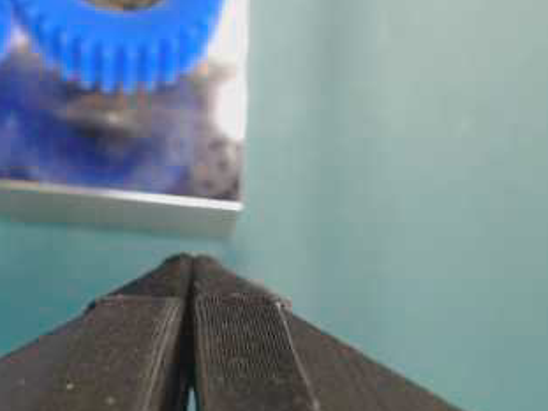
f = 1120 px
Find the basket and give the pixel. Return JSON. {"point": null}
